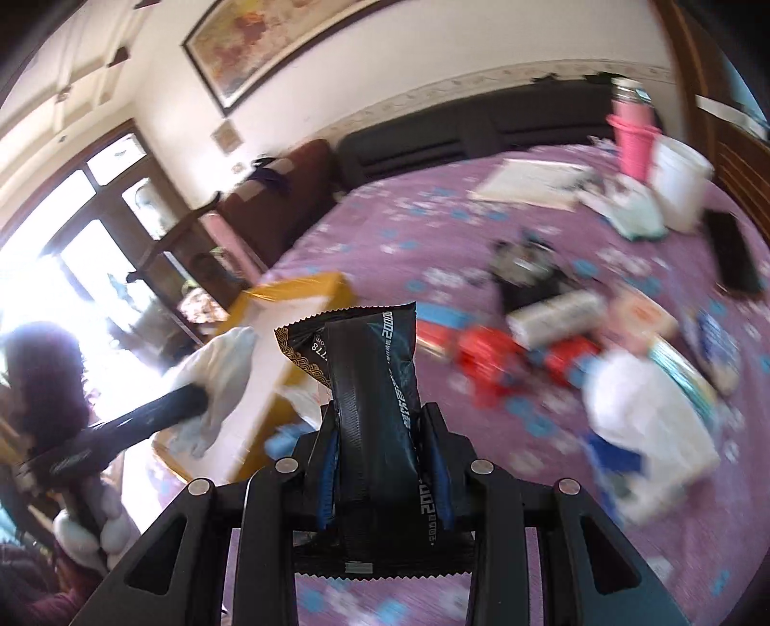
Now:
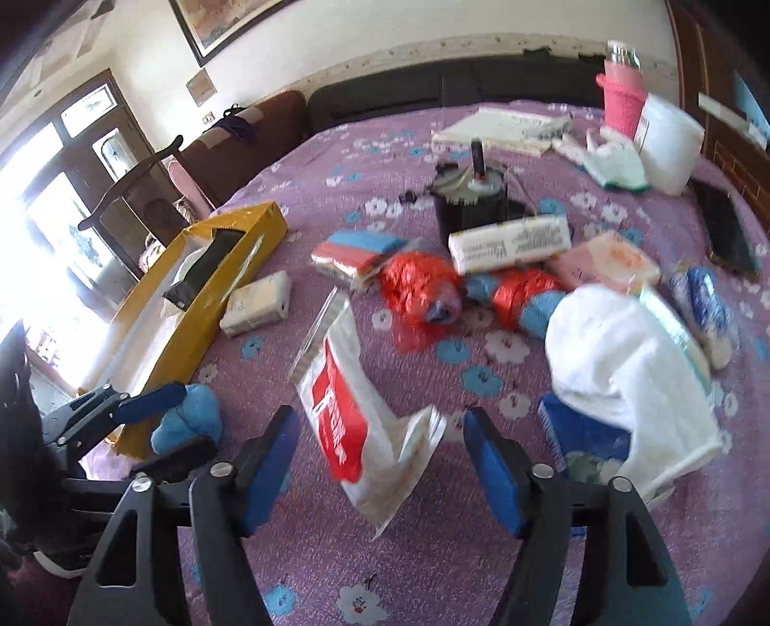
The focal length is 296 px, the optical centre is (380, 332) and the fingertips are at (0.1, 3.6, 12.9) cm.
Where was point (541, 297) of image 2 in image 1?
[582, 359]
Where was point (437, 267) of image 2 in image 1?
[504, 342]
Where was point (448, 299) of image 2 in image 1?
[515, 368]
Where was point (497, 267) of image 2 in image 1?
[551, 339]
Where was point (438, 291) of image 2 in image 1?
[507, 363]
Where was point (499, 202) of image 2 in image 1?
[546, 278]
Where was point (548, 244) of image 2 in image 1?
[588, 318]
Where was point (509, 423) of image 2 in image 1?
[564, 456]
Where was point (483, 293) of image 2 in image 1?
[540, 359]
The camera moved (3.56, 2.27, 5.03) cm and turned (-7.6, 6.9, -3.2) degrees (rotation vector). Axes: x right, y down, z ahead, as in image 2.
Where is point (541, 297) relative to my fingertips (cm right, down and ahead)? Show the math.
In image 1: (582, 359)
Lens distortion: too large to triangulate
Depth ≈ 14.5 cm
Right of the camera ≈ 8.9 cm
Down from the camera ≈ -1.9 cm
Offset = (right, down, depth) - fingertips = (8.9, -1.9, 14.5) - (0.1, 3.6, 12.9) = (8.8, -5.5, 1.6) cm
If I closed now, would that point be between the fingertips? no
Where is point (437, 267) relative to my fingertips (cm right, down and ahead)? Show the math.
In image 1: (504, 342)
Lens distortion: small
With the camera's turn undone = (504, 342) rotated by (7.6, -6.9, 3.2) degrees = (465, 309)
Shift in y = 309 - 267 = 42 px
Pixels from centre = 309 - 332 = -23 px
Depth = (focal length × move down - pixels from centre × move ahead) / shift = (296 × 2.27 - (-23) × 5.03) / 42 = (671.92 - (-115.69)) / 42 = 787.61 / 42 = 18.8 cm
Right of the camera = (x - centre x) × depth / focal length = (437 - 380) × 18.8 / 296 = 3.6 cm
Down from the camera = (y - centre y) × depth / focal length = (267 - 332) × 18.8 / 296 = -4.1 cm
Offset = (right, down, depth) - fingertips = (3.6, -4.1, 18.8) - (0.1, 3.6, 12.9) = (3.5, -7.7, 5.9) cm
If I closed now, would that point be between the fingertips? no
